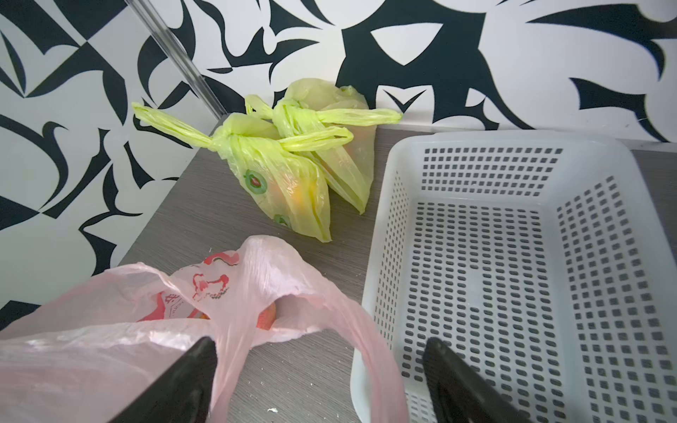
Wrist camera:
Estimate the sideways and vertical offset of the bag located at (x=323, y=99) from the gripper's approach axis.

left: 10 mm; up: 69 mm

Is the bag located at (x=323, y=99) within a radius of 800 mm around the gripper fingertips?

yes

